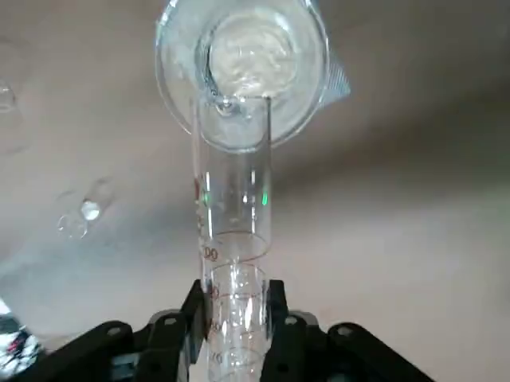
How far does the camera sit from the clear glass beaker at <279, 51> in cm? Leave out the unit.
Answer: 25.7
